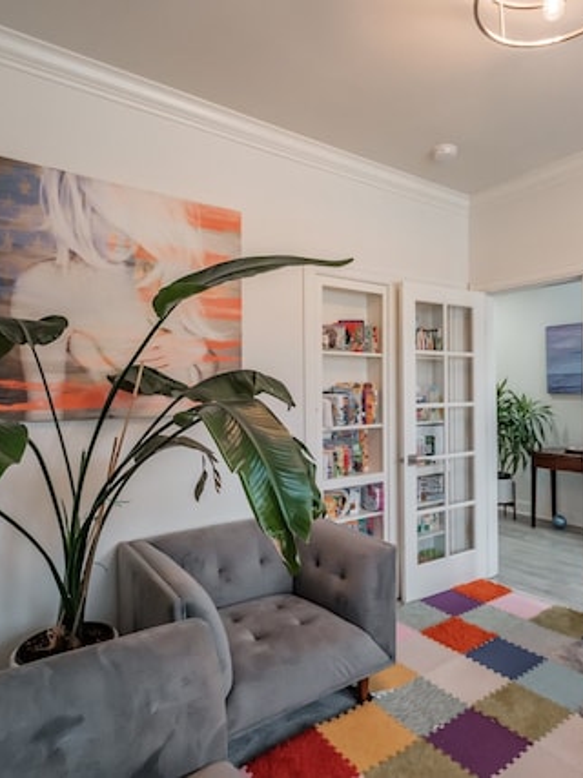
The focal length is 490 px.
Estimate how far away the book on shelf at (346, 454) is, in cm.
310.9
